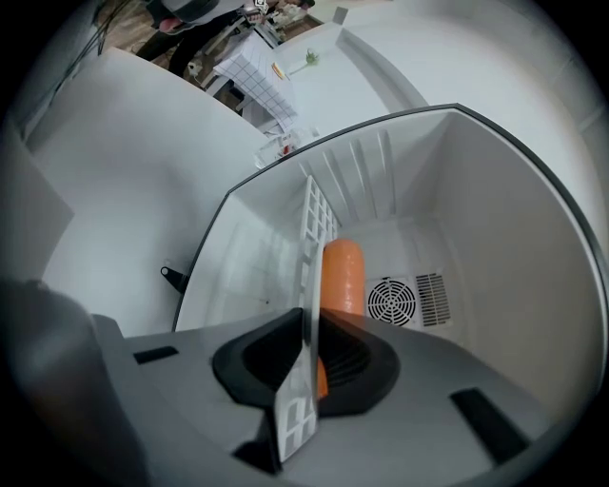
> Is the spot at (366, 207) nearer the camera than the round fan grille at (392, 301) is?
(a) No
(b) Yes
(a) No
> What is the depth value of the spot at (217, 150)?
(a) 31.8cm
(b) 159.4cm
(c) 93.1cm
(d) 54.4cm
(a) 31.8cm
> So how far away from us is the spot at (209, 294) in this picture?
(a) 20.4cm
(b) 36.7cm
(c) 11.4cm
(a) 20.4cm
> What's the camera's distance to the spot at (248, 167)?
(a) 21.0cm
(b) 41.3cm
(b) 41.3cm
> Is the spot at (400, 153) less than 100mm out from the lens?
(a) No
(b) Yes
(a) No
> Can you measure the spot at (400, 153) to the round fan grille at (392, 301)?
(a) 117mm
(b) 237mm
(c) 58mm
(b) 237mm
